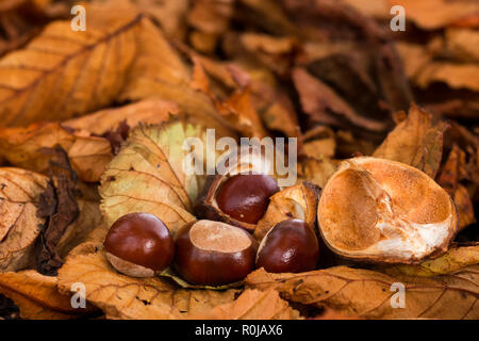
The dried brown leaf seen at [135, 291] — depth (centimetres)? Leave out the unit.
27.6

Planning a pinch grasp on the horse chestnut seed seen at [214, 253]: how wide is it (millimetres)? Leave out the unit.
30

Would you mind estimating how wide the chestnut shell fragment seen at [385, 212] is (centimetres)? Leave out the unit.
5.4

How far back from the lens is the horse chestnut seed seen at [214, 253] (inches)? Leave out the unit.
11.3

